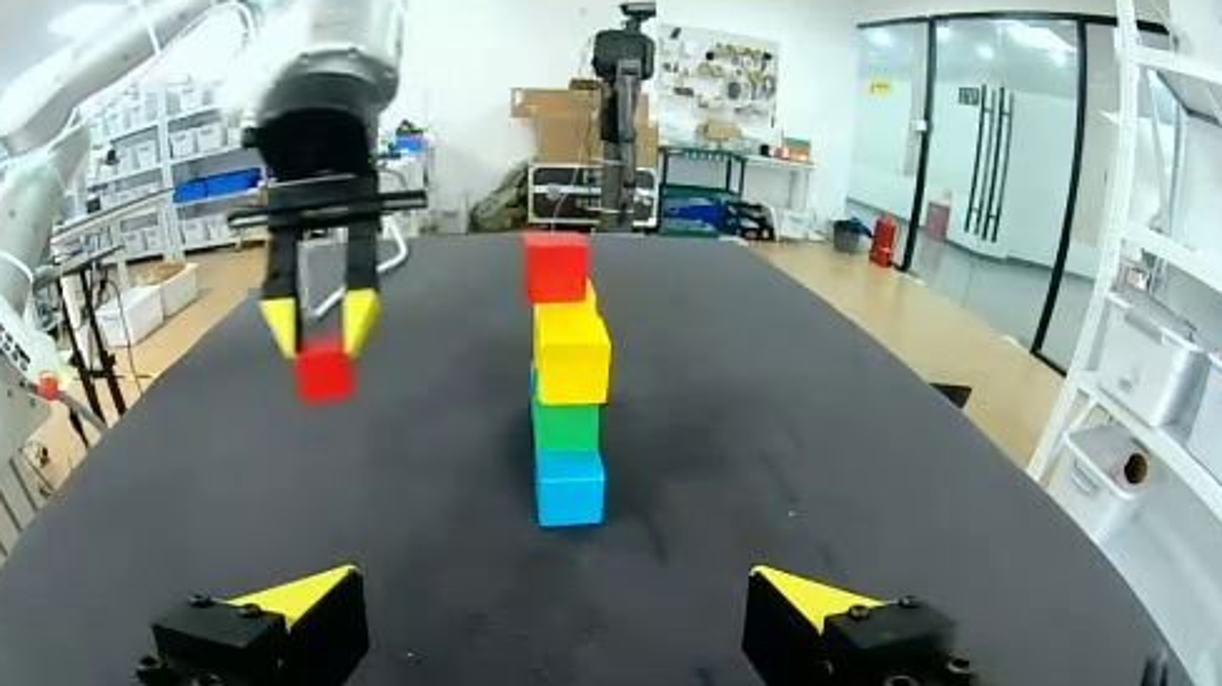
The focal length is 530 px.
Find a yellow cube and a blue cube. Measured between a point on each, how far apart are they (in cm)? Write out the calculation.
Yellow cube: at (572, 351), depth ≈ 22.1 cm
Blue cube: at (572, 481), depth ≈ 23.7 cm
Difference across the image ≈ 5.8 cm
Depth difference = 23.7 − 22.1 = 1.6 cm
Distance = √(difference across the image² + depth difference²) = √(5.8² + 1.6²) = 6.0 cm
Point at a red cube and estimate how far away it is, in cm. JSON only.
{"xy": [554, 256], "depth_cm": 24.9}
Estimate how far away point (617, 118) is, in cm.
247.0
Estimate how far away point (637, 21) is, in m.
2.29
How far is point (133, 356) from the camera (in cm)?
204.0
